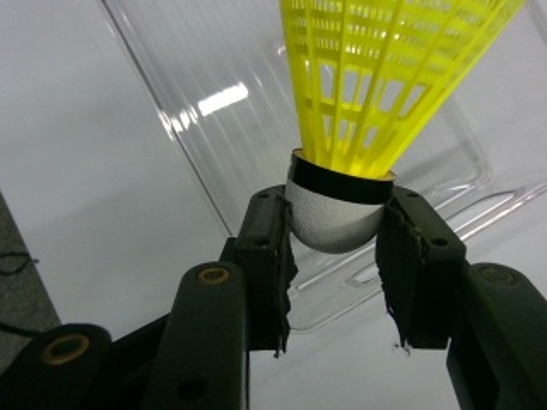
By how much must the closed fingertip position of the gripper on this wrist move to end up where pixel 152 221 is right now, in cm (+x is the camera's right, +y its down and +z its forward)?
(-8.3, 0.1, 9.5)

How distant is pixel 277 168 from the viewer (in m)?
0.212

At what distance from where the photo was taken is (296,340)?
207 mm

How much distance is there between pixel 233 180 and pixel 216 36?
83mm

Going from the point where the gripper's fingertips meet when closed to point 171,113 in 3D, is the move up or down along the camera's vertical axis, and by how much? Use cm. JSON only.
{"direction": "up", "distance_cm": 5.8}

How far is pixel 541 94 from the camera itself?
8.83 inches

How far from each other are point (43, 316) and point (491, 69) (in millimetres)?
940

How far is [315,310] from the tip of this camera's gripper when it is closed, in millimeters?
110

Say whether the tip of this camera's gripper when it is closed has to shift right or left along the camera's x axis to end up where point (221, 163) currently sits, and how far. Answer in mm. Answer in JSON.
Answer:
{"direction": "left", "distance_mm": 46}

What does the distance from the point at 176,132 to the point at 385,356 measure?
0.570ft

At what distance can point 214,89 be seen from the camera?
21.3 cm

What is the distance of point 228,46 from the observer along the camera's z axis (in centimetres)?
21.5

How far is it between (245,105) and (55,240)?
12.6 centimetres

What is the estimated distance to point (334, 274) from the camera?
8.28 inches

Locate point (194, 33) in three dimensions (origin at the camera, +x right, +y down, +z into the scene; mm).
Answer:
(-45, -98, 214)

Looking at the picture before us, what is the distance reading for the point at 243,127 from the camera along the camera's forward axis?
0.698ft

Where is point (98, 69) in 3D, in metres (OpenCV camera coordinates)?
(-0.096, -0.075, 0.210)

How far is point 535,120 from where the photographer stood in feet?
0.732

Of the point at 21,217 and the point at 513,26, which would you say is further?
the point at 513,26

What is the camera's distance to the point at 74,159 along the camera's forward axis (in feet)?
0.680

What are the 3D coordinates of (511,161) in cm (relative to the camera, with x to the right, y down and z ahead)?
(14.9, -2.7, 22.0)

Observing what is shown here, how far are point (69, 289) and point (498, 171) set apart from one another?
25.6 cm

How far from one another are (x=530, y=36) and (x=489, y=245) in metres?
0.138
